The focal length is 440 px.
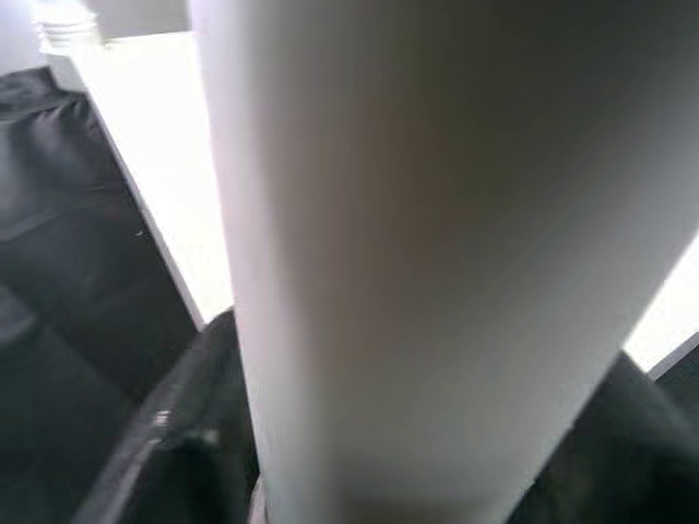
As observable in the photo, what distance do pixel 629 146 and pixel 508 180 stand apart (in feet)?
0.038

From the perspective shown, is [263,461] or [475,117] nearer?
[475,117]

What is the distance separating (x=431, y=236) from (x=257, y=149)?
2.0 centimetres

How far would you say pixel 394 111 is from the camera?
40 millimetres

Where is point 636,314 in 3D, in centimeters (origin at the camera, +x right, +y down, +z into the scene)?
(3.7, 0.8, 5.7)

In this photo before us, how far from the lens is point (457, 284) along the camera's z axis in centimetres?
4.8

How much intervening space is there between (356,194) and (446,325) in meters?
0.019

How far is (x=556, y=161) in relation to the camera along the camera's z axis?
0.042m

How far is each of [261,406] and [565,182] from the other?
0.152ft

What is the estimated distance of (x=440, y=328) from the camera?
2.02 inches

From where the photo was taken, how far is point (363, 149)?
42 millimetres

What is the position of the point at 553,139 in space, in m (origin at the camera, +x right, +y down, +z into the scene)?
(0.019, -0.011, 0.041)

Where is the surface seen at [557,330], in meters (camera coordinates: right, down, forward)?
(0.025, 0.009, 0.053)

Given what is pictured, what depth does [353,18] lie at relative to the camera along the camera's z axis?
37 mm

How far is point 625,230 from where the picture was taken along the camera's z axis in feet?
0.153

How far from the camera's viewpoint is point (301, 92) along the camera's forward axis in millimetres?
41

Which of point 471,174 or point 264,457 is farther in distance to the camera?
point 264,457

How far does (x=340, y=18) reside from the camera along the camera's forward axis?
0.037m
